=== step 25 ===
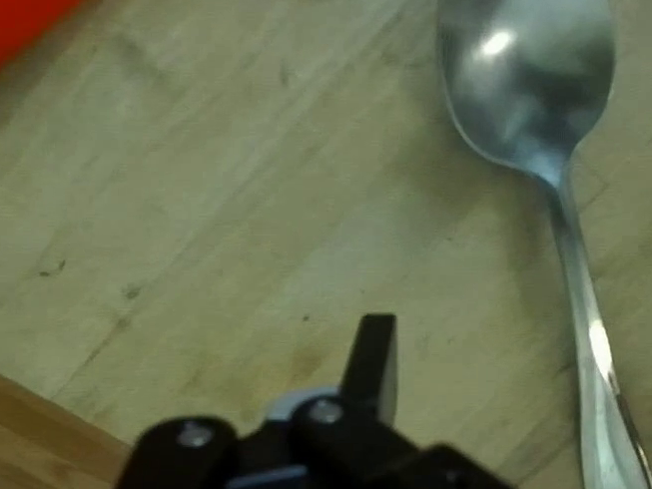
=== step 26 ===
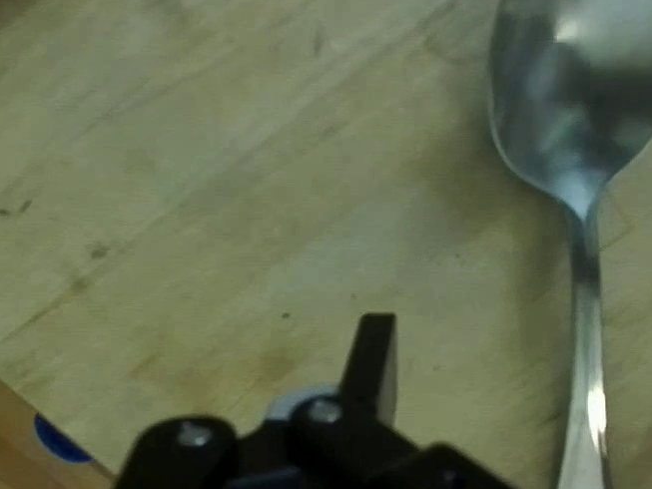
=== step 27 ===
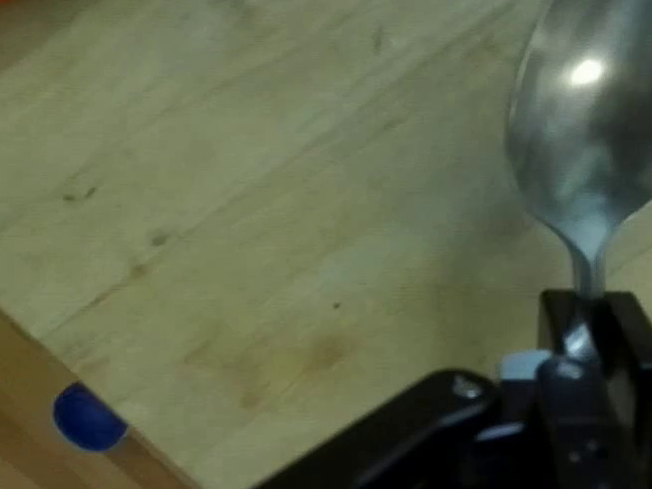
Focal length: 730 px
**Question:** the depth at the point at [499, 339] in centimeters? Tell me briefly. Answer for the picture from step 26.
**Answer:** 18.1 cm or so.

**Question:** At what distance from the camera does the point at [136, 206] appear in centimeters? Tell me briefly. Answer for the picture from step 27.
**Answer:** Approximately 17.1 cm.

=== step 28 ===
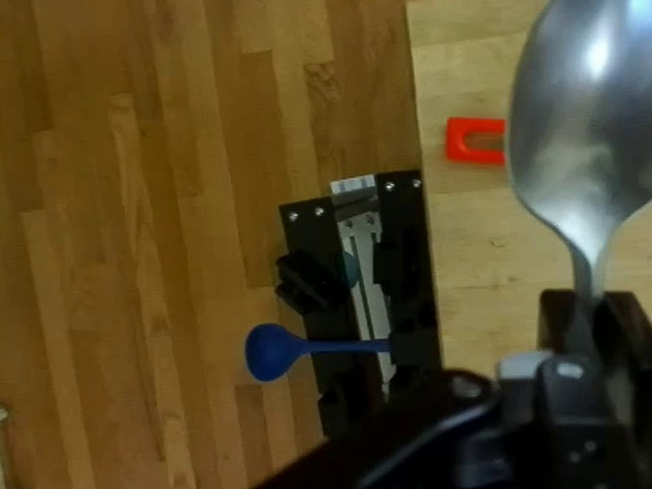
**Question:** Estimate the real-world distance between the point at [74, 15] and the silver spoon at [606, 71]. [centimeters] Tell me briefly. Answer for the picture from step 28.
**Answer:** Estimated: 147.0 cm.

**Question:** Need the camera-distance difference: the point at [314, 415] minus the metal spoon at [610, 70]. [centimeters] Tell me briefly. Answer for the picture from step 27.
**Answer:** By about 4.7 cm.

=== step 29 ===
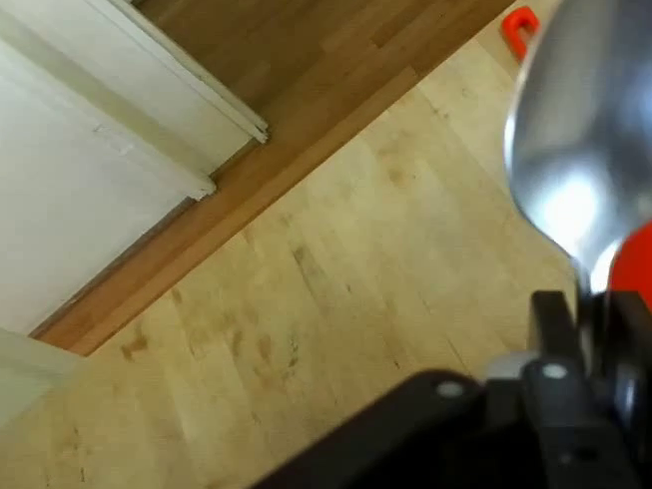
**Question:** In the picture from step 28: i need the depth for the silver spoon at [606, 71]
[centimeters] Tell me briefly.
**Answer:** Around 13.8 cm.

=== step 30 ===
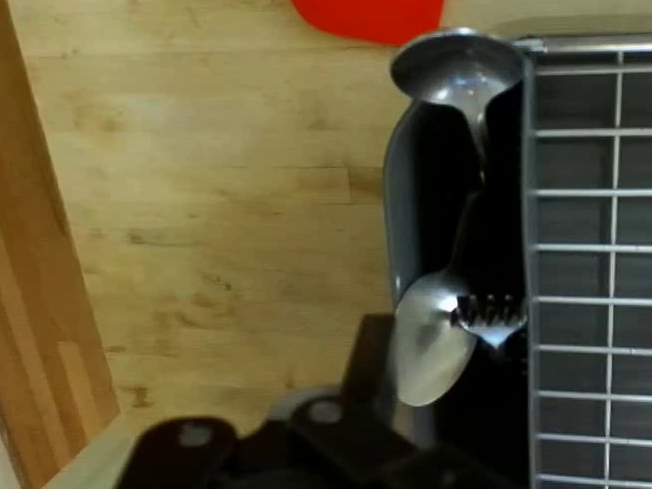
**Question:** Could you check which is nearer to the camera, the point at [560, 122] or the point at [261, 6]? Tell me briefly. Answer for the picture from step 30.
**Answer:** The point at [560, 122], by the look of it.

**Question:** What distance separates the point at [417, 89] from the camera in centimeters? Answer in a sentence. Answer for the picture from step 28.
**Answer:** It's roughly 34.9 cm from the lens.

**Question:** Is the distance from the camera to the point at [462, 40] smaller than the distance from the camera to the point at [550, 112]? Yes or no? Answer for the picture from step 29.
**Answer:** no

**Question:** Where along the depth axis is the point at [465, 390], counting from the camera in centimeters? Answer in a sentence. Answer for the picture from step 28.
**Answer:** I'd say 11.6 cm.

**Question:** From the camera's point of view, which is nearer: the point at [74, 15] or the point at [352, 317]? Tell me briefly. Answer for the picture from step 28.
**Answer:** The point at [352, 317], I think.

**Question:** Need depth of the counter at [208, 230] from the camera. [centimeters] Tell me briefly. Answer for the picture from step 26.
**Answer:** 17.1 cm from the camera.

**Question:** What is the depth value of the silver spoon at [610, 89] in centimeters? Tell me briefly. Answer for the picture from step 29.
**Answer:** Roughly 13.8 cm from the viewpoint.

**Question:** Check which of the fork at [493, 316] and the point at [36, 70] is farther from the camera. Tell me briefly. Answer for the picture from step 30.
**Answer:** The point at [36, 70], by depth.

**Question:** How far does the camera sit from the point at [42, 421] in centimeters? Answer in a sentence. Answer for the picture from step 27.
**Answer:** I'd estimate 123.0 cm.

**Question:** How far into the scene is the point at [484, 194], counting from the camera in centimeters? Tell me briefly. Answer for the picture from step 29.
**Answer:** Close to 40.0 cm.

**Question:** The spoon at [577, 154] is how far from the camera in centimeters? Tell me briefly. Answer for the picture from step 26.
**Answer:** About 15.2 cm.

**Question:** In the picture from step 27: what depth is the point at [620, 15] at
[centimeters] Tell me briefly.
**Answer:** Depth: 14.2 cm.

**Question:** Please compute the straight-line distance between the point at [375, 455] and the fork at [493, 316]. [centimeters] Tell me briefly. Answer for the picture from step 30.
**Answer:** Around 18.1 cm, point to point.

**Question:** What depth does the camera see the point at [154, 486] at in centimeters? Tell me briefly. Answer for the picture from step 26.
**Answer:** About 10.0 cm from the camera.

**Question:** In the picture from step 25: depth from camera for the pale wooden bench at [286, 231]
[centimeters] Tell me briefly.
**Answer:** Roughly 18.8 cm from the viewpoint.

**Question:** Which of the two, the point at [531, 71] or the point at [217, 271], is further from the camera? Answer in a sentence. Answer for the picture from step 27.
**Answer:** The point at [217, 271] lies farther out.

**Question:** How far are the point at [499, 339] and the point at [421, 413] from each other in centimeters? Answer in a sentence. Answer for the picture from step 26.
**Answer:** I get 2.8 cm.

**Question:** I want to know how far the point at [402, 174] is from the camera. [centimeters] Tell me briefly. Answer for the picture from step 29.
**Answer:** Around 44.0 cm.

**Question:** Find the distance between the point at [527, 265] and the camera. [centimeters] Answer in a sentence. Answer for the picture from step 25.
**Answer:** It's roughly 19.3 cm from the lens.

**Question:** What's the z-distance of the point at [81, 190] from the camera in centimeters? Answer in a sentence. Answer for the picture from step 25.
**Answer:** It's about 18.3 cm away.

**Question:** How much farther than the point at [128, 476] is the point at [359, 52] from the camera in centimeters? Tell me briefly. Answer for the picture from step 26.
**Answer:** About 5.5 cm.

